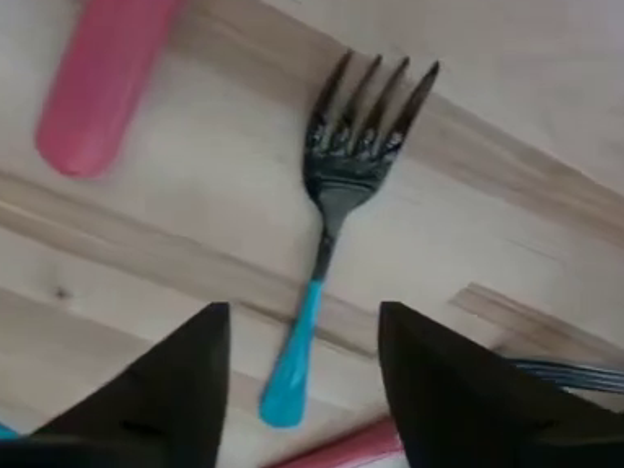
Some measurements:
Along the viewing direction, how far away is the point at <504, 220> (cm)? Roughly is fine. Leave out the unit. 15
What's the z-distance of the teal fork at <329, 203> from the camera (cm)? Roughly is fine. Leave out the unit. 14
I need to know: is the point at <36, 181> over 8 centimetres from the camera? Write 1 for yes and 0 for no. 1
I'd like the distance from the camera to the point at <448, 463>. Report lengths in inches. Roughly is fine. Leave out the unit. 3
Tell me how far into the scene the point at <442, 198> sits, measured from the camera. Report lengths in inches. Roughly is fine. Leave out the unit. 6
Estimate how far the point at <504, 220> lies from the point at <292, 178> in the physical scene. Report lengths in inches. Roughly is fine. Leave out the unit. 2
